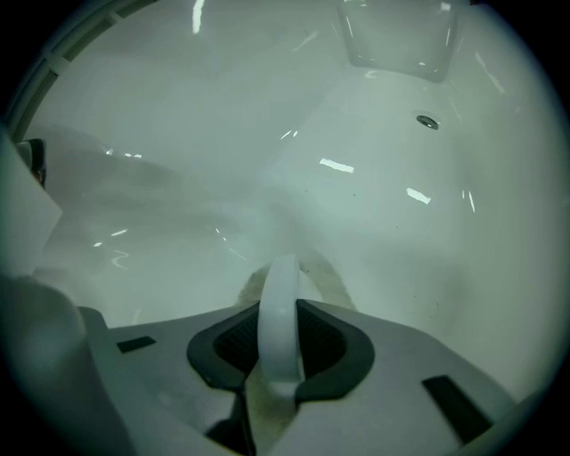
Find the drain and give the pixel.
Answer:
(427, 121)

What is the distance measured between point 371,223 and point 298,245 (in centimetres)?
12.0

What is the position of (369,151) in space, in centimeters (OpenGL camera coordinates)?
(16.7, 16.4, -21.9)

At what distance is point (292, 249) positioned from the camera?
0.22 m

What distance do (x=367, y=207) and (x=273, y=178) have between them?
0.18 meters

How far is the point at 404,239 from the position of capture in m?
0.16

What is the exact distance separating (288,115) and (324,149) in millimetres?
141

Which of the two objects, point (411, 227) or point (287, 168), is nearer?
point (411, 227)

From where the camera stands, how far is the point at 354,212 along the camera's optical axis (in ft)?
0.65

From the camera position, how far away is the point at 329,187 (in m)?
0.23

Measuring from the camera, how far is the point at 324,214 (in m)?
0.21

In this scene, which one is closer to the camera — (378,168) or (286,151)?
(378,168)

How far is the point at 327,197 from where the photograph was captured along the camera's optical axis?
222mm

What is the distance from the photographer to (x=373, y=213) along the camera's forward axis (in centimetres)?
18.8

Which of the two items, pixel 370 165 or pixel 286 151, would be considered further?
pixel 286 151

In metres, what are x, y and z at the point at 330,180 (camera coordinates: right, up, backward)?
(0.083, 0.098, -0.229)

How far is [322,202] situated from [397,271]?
0.16 metres

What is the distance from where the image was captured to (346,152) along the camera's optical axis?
0.770 ft
